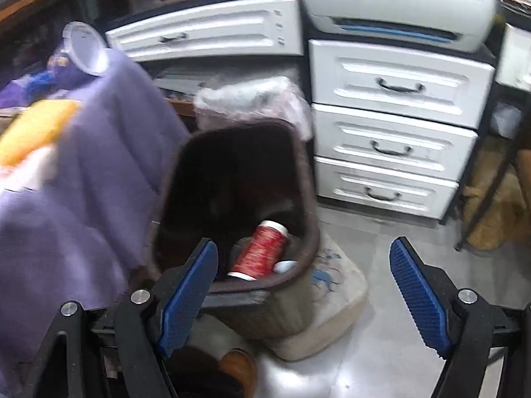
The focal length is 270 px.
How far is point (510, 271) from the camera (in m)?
0.693
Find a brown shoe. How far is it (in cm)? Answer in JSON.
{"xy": [238, 369], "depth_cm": 53.6}
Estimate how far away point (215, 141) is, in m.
0.465
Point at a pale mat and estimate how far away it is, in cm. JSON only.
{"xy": [334, 291], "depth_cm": 52.5}
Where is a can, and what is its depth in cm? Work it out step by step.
Location: (261, 249)
Edge pixels: (247, 245), (276, 263)
Span in the image = sqrt((276 - 247)^2 + (263 - 245)^2) = 34 px
True span: about 7.0 cm
Depth = focal length * true span / span in the image = 270 * 7.0 / 34 = 55.6 cm
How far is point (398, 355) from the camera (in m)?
0.585
